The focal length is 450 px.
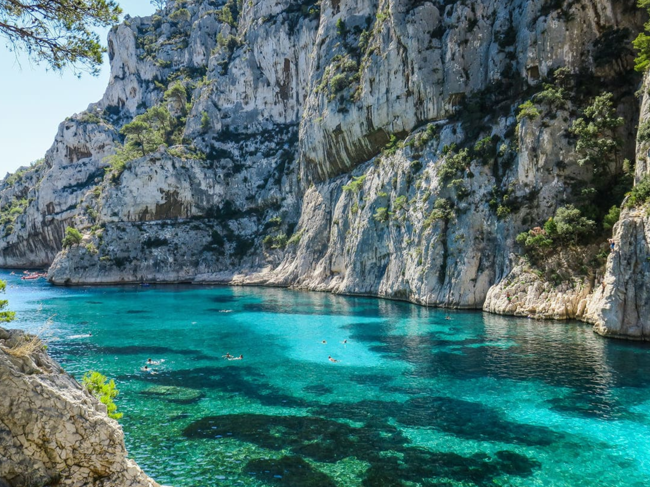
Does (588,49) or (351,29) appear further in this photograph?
(351,29)

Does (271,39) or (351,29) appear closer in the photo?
(351,29)

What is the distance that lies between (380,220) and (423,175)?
717cm

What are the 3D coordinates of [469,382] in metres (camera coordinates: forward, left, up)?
(20.30, -6.40, -6.25)

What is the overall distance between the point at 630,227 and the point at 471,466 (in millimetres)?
20838

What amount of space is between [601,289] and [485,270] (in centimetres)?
999

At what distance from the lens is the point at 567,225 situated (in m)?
33.5

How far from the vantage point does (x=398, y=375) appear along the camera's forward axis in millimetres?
21719

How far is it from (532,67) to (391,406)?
118 ft

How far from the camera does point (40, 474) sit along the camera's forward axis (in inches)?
220

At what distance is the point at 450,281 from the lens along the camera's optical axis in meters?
41.0

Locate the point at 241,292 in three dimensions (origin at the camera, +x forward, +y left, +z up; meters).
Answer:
(60.08, 11.41, -6.72)

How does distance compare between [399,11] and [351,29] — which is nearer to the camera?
[399,11]

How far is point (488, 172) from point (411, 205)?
8446 mm

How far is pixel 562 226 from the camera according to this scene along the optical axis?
110 feet

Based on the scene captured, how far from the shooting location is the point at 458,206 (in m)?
41.9

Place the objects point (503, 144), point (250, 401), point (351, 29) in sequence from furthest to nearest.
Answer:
point (351, 29) → point (503, 144) → point (250, 401)

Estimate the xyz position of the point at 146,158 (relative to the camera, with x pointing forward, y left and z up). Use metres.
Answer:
(75.36, 30.45, 14.32)

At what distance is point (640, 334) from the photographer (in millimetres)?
26011

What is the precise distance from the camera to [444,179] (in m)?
43.9

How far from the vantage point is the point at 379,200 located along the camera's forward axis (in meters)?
52.5

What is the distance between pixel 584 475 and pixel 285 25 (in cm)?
8117

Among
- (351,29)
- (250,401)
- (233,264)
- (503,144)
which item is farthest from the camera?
(233,264)
